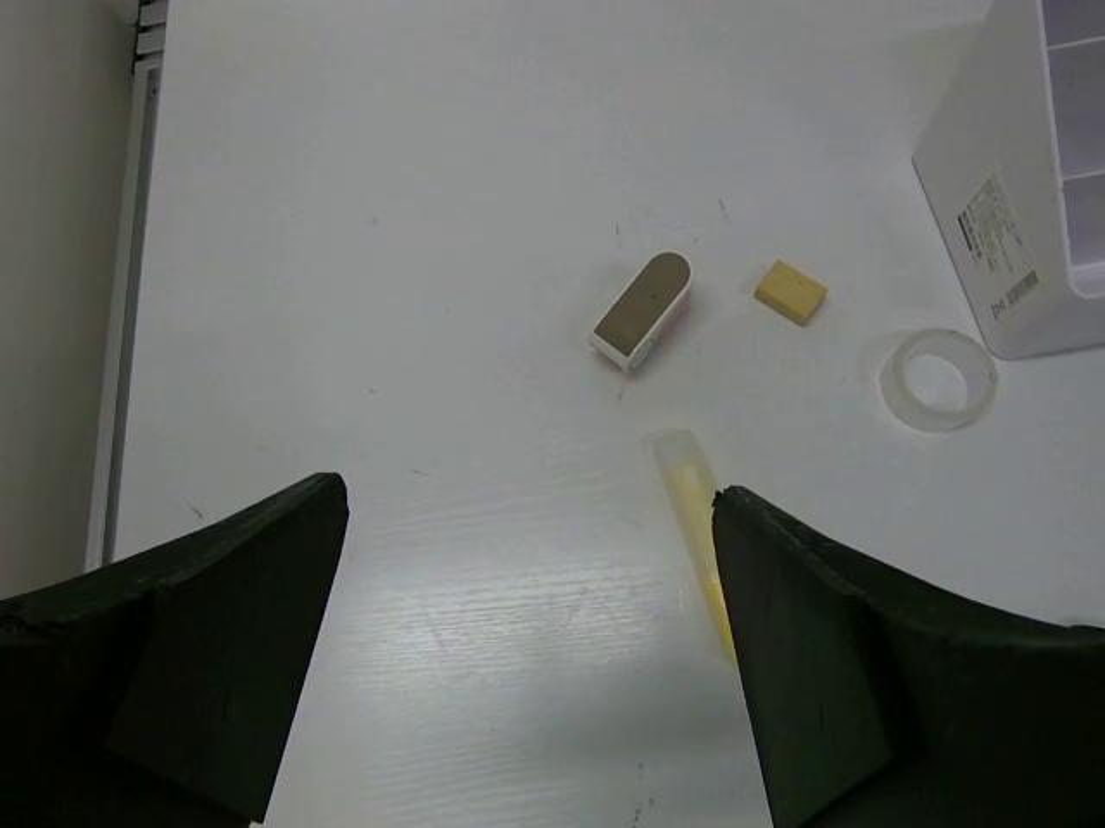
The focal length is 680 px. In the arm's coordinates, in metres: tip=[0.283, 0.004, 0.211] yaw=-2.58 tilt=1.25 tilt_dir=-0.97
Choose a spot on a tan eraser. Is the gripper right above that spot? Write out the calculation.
Tan eraser: pixel (788, 292)
Spot straight below the gripper: (580, 600)
Offset right in the image: about 0.115 m
Offset up in the image: about 0.162 m
Image right, in the arm's axes = (cos(yaw), sin(yaw)) = (cos(-2.58), sin(-2.58)) = (-0.846, -0.533)
Image up, in the arm's axes = (-sin(yaw), cos(yaw)) = (0.533, -0.846)
Move = offset right * image right + offset up * image up = 0.115 * (-0.846, -0.533) + 0.162 * (0.533, -0.846) = (-0.011, -0.198) m
Target = tip + move = (0.283, 0.004) + (-0.011, -0.198) = (0.272, -0.194) m
Length of the move = sqrt((-0.011)^2 + (-0.198)^2) = 0.198 m
Lined up (within 0.02 m)? 0.198 >= 0.02, so no
